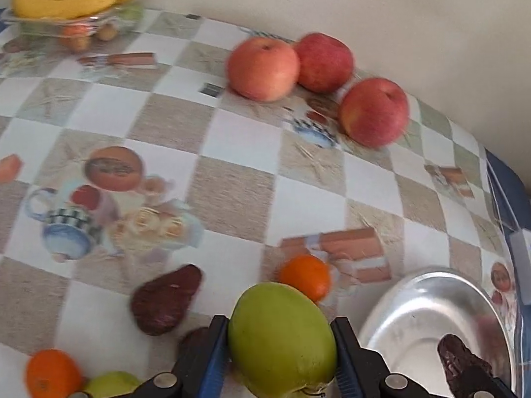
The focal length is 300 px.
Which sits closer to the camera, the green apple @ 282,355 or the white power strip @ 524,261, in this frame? The green apple is in front.
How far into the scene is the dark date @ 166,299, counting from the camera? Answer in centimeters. Roughly 16.4 cm.
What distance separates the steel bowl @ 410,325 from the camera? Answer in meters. Approximately 0.243 m.
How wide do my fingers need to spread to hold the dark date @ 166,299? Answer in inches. My estimate is 1.2 in.
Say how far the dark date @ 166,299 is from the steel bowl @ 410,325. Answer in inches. Around 8.0 in, point to point.
